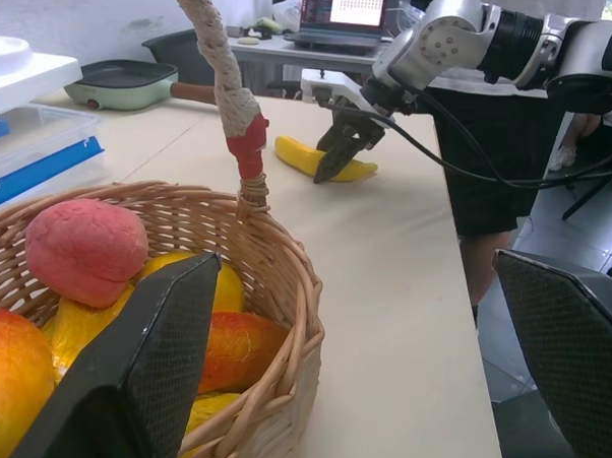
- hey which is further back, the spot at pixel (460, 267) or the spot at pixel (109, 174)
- the spot at pixel (109, 174)
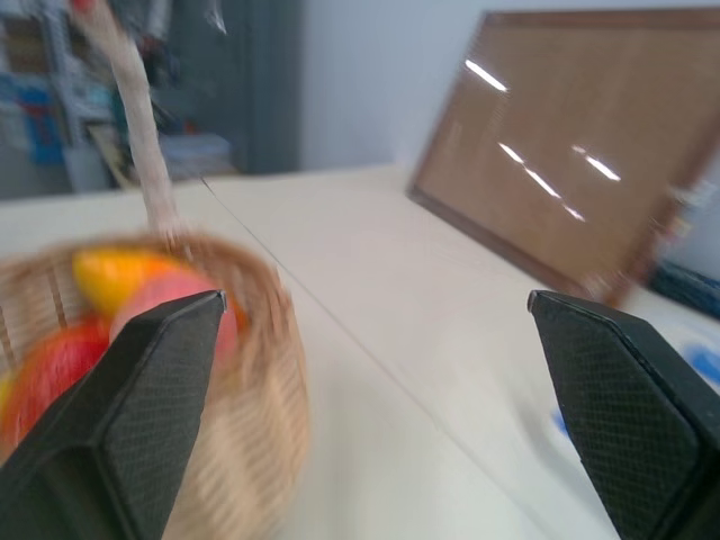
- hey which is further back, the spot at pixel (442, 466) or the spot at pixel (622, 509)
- the spot at pixel (442, 466)
